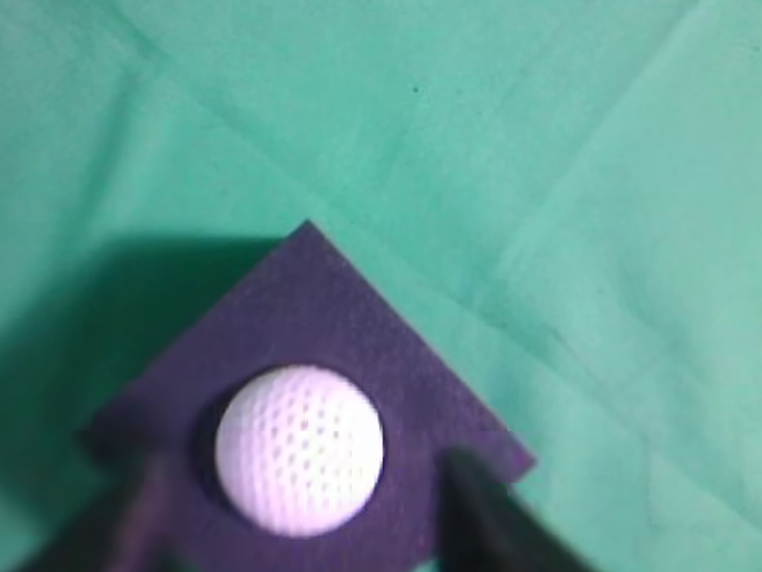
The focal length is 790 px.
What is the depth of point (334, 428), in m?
0.18
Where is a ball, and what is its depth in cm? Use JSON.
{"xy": [300, 449], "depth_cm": 18.0}
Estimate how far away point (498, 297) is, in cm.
27.2
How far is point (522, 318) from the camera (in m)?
0.27
